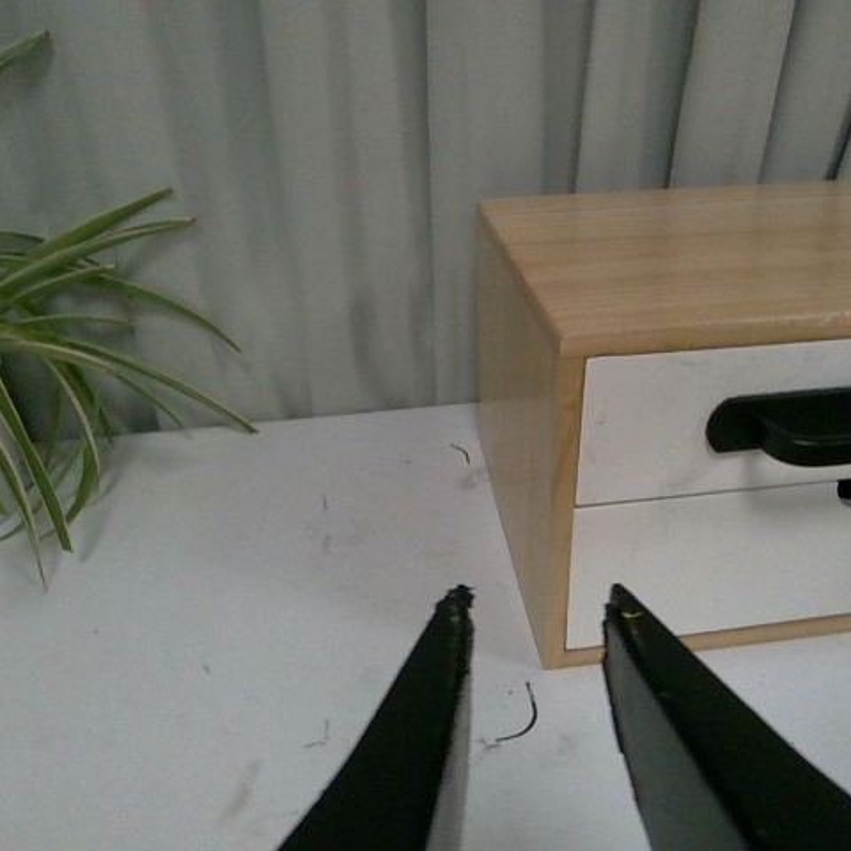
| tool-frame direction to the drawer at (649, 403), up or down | down |
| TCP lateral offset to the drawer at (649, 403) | 8 cm right |
